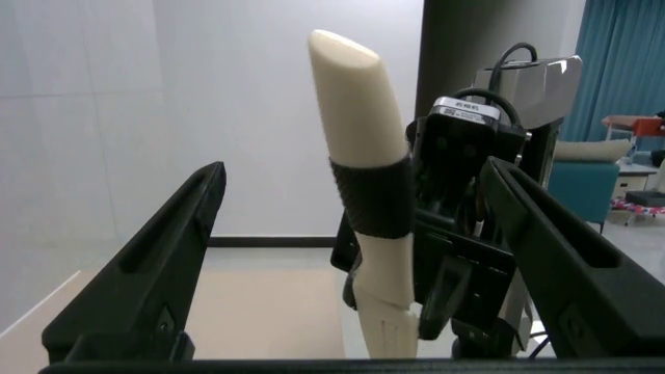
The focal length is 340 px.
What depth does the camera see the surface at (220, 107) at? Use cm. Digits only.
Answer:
173
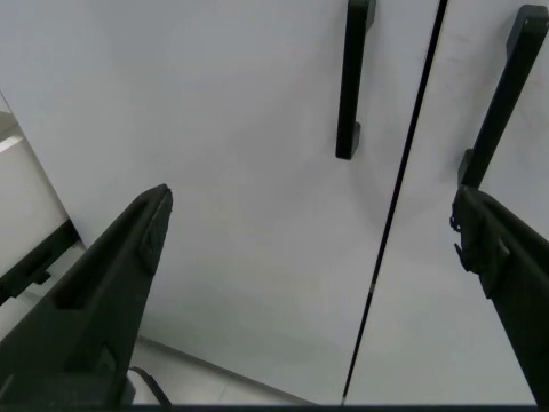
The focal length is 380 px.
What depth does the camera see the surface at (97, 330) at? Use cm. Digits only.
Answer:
7
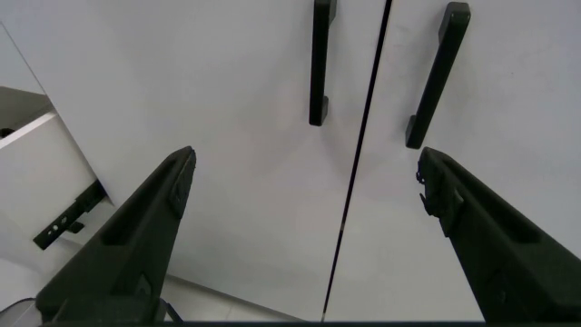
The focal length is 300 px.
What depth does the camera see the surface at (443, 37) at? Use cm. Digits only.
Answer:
18
